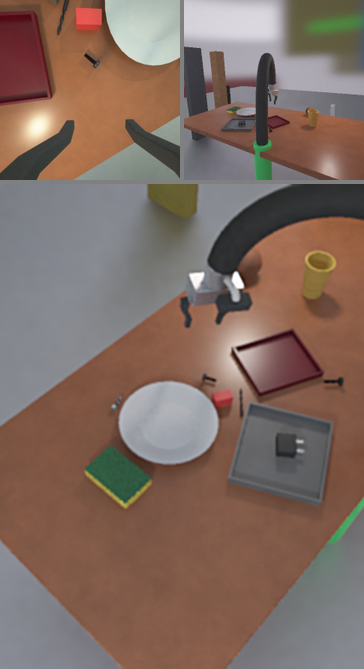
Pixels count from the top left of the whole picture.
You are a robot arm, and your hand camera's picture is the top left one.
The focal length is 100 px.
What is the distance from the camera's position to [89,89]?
0.214m

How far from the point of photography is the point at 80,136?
0.781 ft

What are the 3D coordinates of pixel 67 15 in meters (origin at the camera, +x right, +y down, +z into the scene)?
(-0.038, -0.128, 0.178)

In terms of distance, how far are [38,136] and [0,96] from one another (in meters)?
0.107

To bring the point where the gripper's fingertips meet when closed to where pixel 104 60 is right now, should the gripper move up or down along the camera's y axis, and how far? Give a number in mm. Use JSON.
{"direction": "up", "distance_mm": 100}

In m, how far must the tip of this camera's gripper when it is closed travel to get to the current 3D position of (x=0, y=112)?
0.201

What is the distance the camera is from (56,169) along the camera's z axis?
0.250 meters

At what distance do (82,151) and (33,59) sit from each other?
22.7cm

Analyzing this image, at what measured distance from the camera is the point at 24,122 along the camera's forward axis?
21.2cm

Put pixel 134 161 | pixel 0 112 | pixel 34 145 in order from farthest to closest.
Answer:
pixel 134 161 > pixel 34 145 > pixel 0 112

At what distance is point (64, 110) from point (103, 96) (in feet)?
0.290

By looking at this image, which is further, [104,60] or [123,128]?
[123,128]

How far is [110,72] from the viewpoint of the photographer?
0.212 meters

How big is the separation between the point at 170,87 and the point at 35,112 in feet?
0.998

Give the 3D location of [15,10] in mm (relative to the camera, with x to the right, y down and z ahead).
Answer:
(-120, -128, 166)

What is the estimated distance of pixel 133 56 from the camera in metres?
0.190

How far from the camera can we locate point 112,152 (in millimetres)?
262

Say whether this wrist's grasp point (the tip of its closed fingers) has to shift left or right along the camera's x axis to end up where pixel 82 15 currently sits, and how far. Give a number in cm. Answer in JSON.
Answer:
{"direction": "left", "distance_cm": 2.3}

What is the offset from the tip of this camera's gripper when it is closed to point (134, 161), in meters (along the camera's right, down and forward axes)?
(0.491, 0.762, 1.043)

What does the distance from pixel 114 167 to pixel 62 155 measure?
3.924 feet

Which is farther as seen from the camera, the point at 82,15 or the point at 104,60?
the point at 104,60

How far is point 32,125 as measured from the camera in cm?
21.6

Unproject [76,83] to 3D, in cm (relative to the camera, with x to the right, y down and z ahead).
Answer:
(-2.8, -1.4, 20.8)

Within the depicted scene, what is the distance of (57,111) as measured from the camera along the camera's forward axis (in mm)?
216

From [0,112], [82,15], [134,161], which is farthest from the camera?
[134,161]

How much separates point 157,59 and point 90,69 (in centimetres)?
13.2
